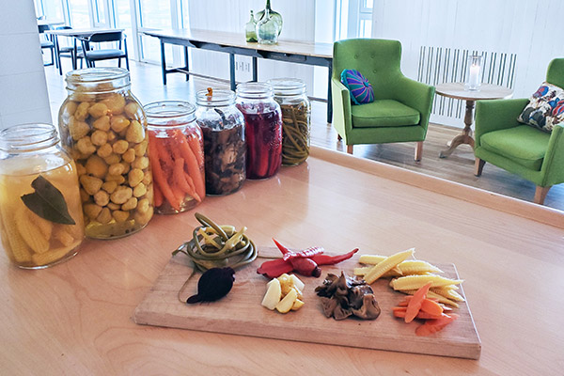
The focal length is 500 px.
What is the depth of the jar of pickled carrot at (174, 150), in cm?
97.6
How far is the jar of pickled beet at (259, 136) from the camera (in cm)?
112.6
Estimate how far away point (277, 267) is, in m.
0.795
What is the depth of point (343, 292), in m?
0.707
